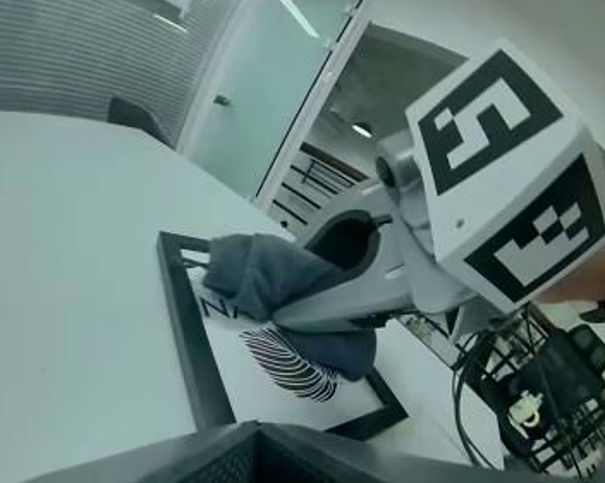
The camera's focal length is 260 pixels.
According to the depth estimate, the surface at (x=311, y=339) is 6.9 in from the camera.
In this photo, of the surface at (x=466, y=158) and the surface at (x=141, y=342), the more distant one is the surface at (x=141, y=342).
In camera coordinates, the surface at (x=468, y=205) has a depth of 3.2 in.
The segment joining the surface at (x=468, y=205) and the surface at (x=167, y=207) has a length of 11.6 in.
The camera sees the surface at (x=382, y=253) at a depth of 5.7 in.
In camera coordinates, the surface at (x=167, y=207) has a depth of 11.3 in.
